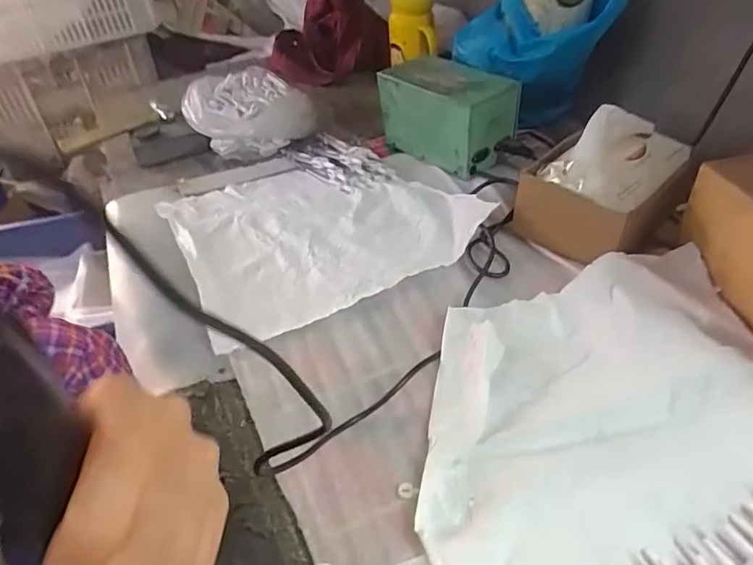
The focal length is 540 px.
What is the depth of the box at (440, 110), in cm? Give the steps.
Edges: (380, 108), (519, 108)
Actual span: about 18.1 cm
Apparent span = 519 - 380 = 139 px
Depth = focal length * actual span / apparent span = 540 * 18.1 / 139 = 70.3 cm
